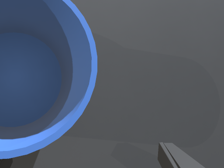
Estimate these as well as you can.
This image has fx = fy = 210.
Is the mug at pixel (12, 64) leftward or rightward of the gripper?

left

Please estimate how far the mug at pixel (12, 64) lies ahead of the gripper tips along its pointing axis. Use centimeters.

6.3

